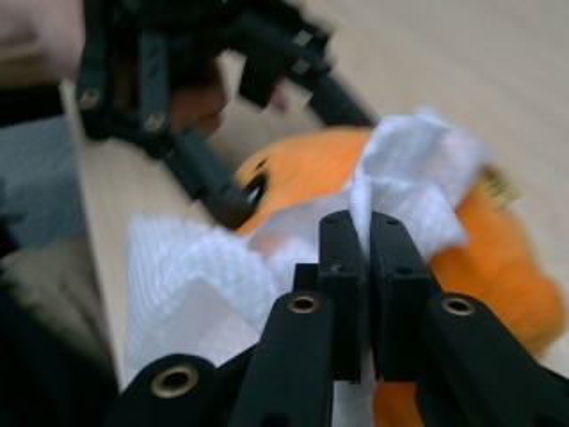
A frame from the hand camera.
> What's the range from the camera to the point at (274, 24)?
7 in.
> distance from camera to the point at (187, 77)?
8 in.
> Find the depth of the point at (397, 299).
3 in.
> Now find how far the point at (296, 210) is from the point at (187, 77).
5 in.
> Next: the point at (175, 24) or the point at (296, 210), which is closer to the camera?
The point at (296, 210).
